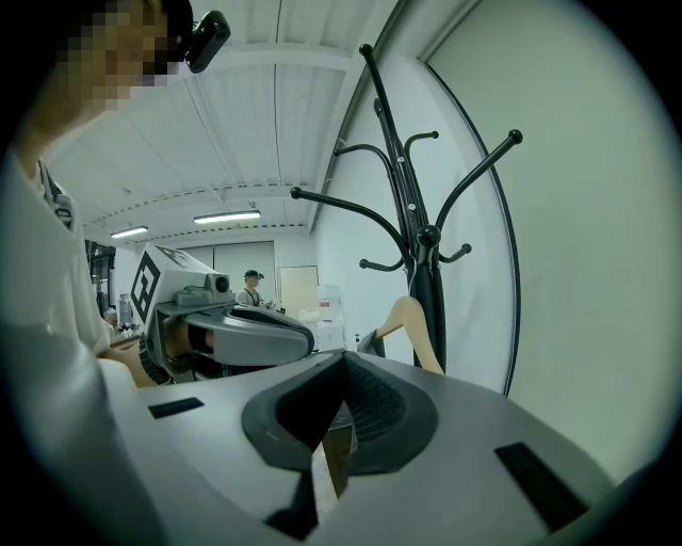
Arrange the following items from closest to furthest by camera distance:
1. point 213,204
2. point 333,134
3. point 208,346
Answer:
point 208,346
point 333,134
point 213,204

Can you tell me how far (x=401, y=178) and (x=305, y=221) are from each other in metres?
4.359

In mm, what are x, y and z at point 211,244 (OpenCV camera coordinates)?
(-3716, -762, 3740)

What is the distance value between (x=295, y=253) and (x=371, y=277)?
3.497m

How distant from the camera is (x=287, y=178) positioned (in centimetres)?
234.8

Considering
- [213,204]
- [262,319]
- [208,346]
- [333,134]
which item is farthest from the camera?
[213,204]

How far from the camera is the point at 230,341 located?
9.9cm

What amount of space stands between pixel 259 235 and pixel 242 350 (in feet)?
15.655

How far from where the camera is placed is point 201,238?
3.631 meters

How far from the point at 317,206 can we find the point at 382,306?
8.619ft

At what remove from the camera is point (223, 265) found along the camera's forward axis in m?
3.824

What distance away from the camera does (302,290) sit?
13.263 ft

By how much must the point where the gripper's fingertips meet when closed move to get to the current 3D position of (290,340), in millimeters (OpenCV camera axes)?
(-32, -2, 3)

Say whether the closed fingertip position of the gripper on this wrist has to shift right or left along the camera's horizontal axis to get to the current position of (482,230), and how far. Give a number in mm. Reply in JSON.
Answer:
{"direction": "right", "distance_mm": 486}

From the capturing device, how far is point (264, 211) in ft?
10.830

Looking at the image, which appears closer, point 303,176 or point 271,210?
point 303,176

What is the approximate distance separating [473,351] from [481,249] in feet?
1.241

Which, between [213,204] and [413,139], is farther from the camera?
[213,204]

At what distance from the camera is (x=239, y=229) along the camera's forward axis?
3.972 metres

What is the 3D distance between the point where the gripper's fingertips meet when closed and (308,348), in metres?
0.022

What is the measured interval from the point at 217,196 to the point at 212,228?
2.190 meters

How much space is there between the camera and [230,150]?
1477mm

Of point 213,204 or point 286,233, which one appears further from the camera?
point 286,233

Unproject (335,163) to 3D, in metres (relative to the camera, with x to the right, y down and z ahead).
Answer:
(-0.127, -1.641, 2.164)

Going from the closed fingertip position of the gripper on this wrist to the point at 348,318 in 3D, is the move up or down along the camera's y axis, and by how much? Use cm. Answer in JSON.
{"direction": "down", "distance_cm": 49.9}

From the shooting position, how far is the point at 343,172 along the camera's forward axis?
6.021 ft

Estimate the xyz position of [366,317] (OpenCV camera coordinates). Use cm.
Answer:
(20.4, 41.1, 140.8)
